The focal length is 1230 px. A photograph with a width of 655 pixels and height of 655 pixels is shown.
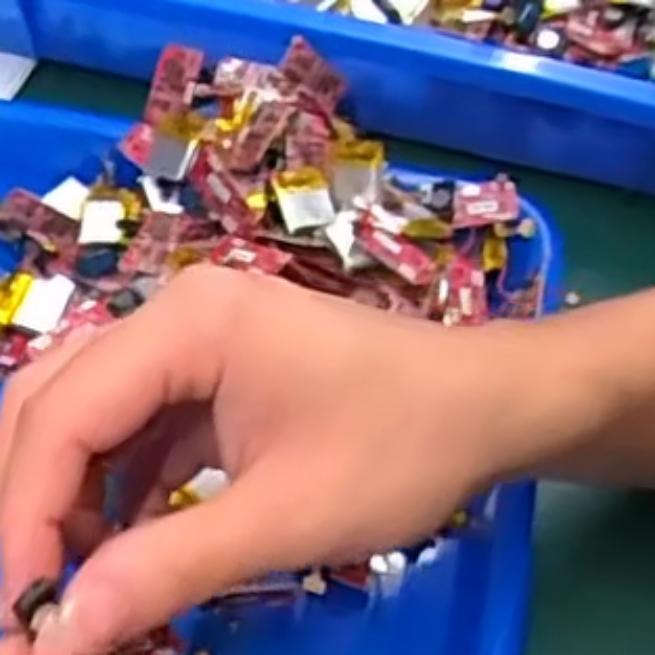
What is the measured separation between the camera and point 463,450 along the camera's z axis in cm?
28.4

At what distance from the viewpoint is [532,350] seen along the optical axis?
30.9 centimetres

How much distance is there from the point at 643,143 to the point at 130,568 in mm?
262

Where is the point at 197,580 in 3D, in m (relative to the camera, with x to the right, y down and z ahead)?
(-0.028, 0.054, 0.270)

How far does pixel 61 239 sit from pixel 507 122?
170 mm

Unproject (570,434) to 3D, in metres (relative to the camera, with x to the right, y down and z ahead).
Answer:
(0.059, 0.026, 0.300)

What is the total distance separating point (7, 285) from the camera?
1.410ft

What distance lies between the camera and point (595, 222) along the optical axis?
1.567 ft

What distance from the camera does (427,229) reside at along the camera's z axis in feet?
1.405

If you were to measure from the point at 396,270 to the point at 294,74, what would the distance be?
0.088m

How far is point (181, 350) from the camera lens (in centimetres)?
27.0

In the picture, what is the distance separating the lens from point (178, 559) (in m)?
0.269

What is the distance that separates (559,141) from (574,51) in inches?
1.86

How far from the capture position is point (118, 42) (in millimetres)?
486

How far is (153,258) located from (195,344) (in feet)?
0.467

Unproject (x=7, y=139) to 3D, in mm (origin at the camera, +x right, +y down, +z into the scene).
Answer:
(-123, -72, 467)

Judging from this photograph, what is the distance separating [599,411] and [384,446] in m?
0.061

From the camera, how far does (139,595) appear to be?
0.875 feet
